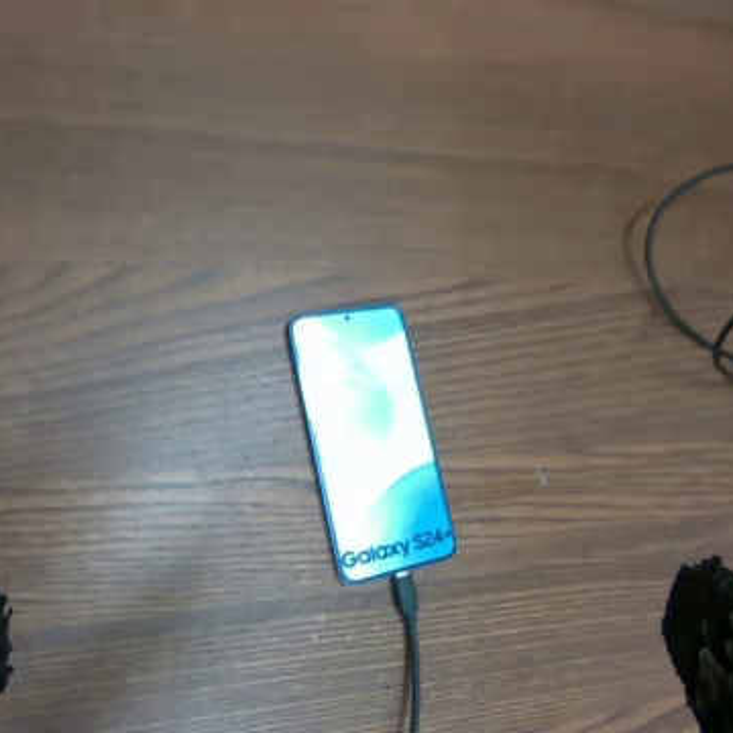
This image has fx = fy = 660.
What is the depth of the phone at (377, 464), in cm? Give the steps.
Real size ≈ 15.6 cm
Edge pixels: (344, 310), (400, 571)
Size in the image = sqrt((400 - 344)^2 + (571 - 310)^2) = 267 px
Depth = focal length * real size / size in the image = 660 * 15.6 / 267 = 38.6 cm
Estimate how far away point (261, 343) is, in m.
0.392
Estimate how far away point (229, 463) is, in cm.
37.0
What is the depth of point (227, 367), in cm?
38.2
